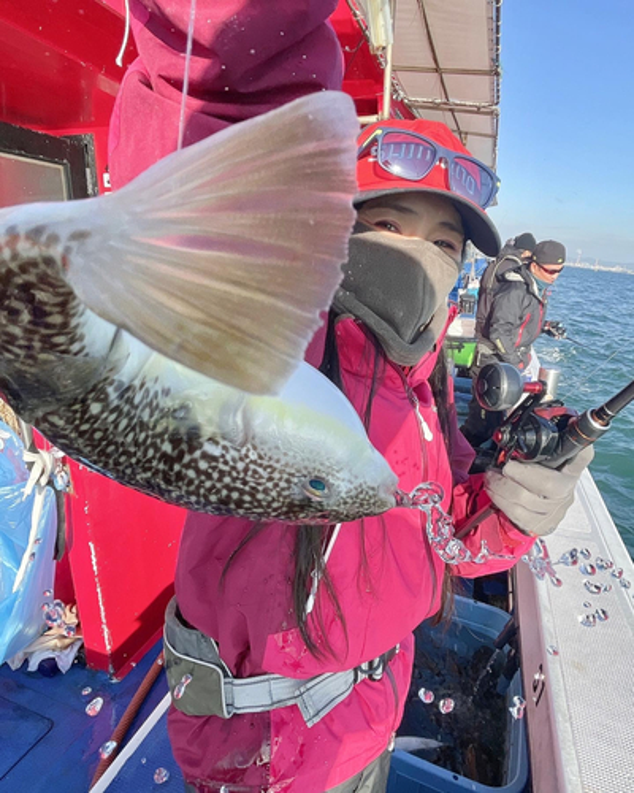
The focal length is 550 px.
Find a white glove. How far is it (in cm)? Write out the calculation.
Pixel: (536, 492)
Edges: (493, 503), (591, 459)
Size in pixels = sqrt((591 - 493)^2 + (503 - 459)^2) = 107 px
Physical size: about 11.3 cm
Depth = focal length * physical size / size in pixels = 550 * 11.3 / 107 = 58.1 cm
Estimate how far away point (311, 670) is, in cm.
46.8
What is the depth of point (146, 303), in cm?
21.6
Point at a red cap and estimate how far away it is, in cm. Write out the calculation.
Pixel: (430, 183)
Edges: (362, 132), (498, 237)
Size in pixels = sqrt((498 - 362)^2 + (237 - 132)^2) = 172 px
Physical size: about 15.6 cm
Depth = focal length * physical size / size in pixels = 550 * 15.6 / 172 = 49.9 cm
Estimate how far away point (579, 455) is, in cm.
59.5
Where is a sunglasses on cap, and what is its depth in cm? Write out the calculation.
Pixel: (425, 157)
Edges: (366, 140), (498, 187)
Size in pixels = sqrt((498 - 366)^2 + (187 - 140)^2) = 140 px
Physical size: about 12.7 cm
Depth = focal length * physical size / size in pixels = 550 * 12.7 / 140 = 49.9 cm
